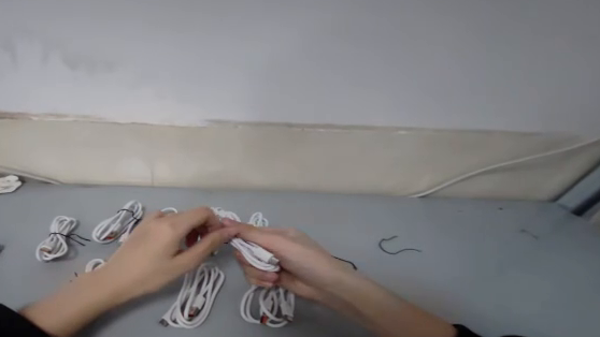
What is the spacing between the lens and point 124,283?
20.9 centimetres

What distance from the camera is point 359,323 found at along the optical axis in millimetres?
266

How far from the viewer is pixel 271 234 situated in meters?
0.299

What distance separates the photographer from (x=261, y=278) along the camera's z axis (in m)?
0.277

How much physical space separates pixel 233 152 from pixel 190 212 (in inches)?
10.16

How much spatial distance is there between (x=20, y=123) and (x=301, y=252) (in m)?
0.436

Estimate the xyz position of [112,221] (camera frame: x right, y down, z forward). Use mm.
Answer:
(-211, 74, 350)

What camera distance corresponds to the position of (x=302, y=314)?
293 millimetres

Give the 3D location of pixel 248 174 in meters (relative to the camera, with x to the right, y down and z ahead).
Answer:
(-0.076, 0.011, 0.532)

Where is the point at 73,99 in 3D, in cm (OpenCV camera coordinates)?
(-28.7, -12.6, 41.5)

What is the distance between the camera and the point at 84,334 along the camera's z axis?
211mm

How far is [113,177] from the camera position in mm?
479

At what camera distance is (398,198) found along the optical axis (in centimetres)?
62.4

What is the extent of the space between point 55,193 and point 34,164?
2.69 inches

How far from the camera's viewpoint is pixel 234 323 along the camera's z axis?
0.862 feet
